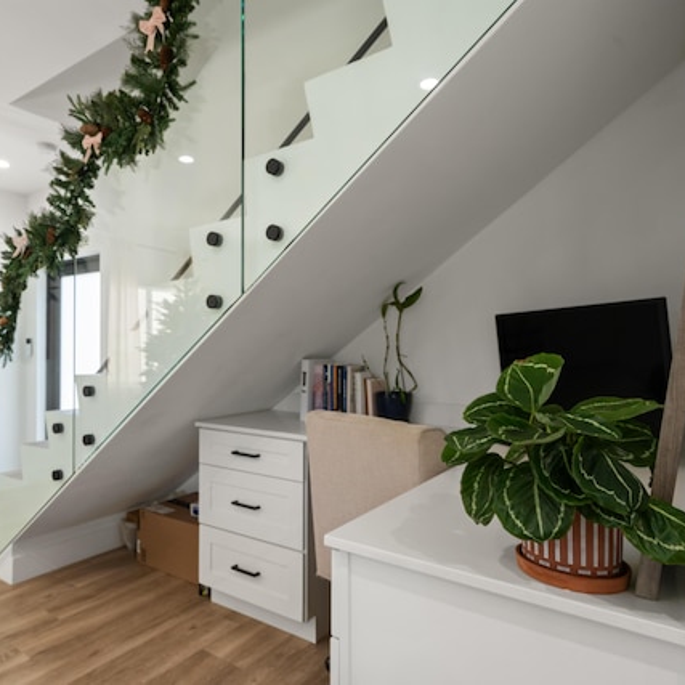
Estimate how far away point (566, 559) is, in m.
0.912
